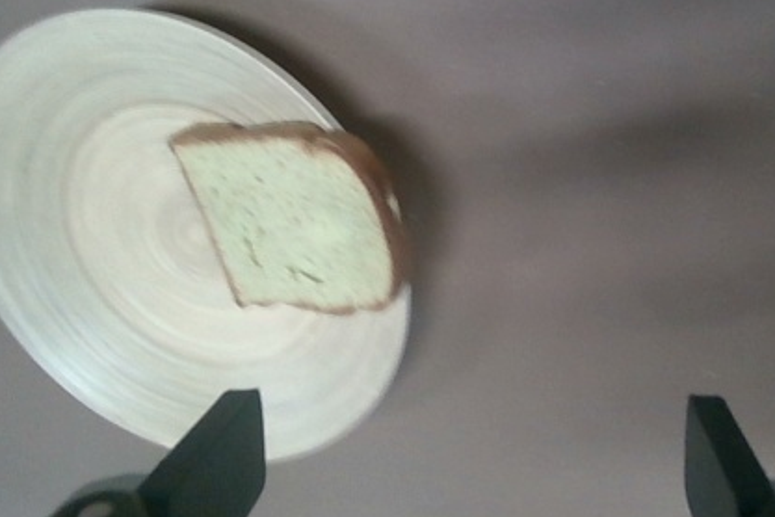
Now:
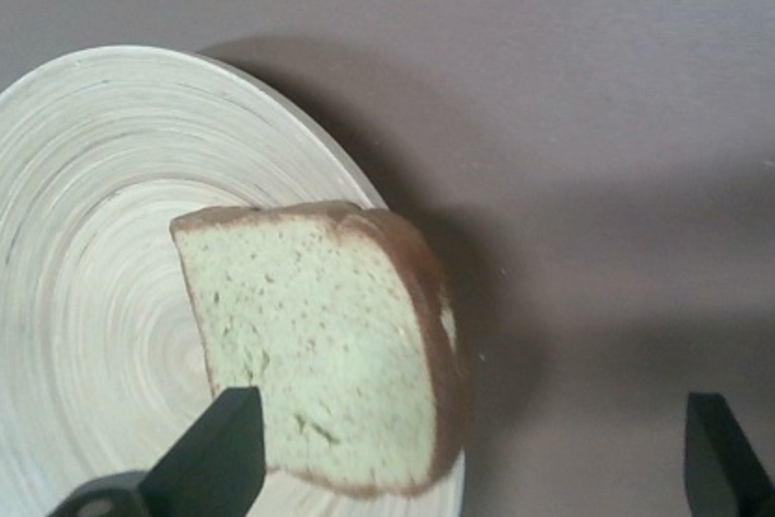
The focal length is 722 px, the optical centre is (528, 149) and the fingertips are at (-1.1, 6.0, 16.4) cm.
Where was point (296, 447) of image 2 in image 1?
[290, 286]
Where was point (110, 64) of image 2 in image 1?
[99, 22]
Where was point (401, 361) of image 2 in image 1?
[364, 230]
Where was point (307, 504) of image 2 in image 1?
[300, 322]
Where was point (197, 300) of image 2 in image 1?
[199, 193]
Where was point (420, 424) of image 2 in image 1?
[381, 268]
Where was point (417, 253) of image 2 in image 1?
[368, 161]
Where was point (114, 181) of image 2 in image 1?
[109, 105]
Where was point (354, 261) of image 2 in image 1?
[324, 168]
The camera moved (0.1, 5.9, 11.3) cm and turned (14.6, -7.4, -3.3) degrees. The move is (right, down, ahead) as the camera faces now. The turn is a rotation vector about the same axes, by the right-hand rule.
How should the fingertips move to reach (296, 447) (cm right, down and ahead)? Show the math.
In image 1: (290, 286)
Lens distortion: small
Corrected for the turn = (290, 286) rotated by (-14.6, 7.4, 3.3) degrees = (362, 470)
Parallax in x = 362 - 296 = 66 px
Pixels from centre = 362 - 528 = -166 px
Depth = (focal length * move right - pixels from centre * move ahead) / parallax = (722 * 0.1 - (-166) * 11.3) / 66 = (72.2 - (-1875.8)) / 66 = 1948 / 66 = 29.5 cm
Right of the camera ~ -9.6 cm
Down from the camera ~ 12.3 cm
From the fingertips = (right, down, depth) - fingertips = (-9.6, 12.3, 29.5) - (-1.1, 6.0, 16.4) = (-8.5, 6.3, 13.1) cm
Would the fingertips close on that exact spot? no
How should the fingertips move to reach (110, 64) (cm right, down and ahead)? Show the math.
In image 1: (99, 22)
Lens distortion: small
Corrected for the turn = (99, 22) rotated by (-14.6, 7.4, 3.3) degrees = (224, 190)
Parallax in y = 190 - 64 = 126 px
Pixels from centre = 190 - 149 = 41 px
Depth = (focal length * move down - pixels from centre * move ahead) / parallax = (722 * 5.9 - 41 * 11.3) / 126 = (4259.8 - 463.3) / 126 = 3796.5 / 126 = 30.1 cm
Right of the camera ~ -17.6 cm
Down from the camera ~ -3.6 cm
From the fingertips = (right, down, depth) - fingertips = (-17.6, -3.6, 30.1) - (-1.1, 6.0, 16.4) = (-16.5, -9.6, 13.7) cm
Would the fingertips close on that exact spot? no
